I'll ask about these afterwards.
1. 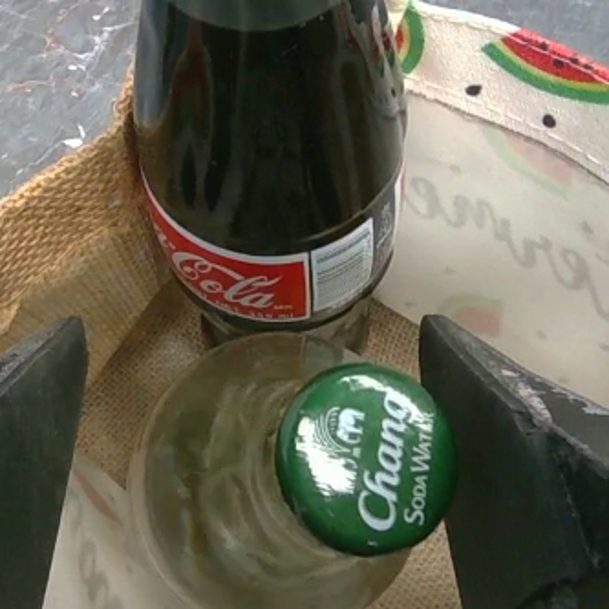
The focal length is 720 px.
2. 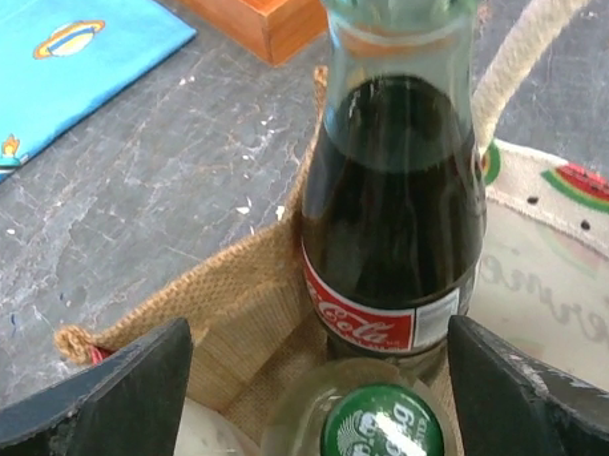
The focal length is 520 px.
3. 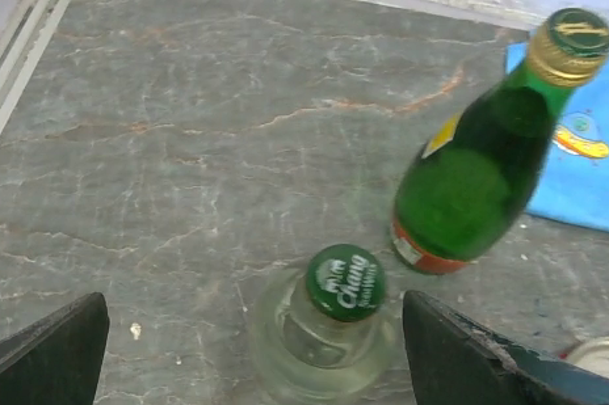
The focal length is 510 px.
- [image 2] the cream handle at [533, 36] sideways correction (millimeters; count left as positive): -53
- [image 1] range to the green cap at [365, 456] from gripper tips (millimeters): 55
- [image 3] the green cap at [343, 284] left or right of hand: right
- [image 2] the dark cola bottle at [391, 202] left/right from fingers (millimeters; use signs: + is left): -18
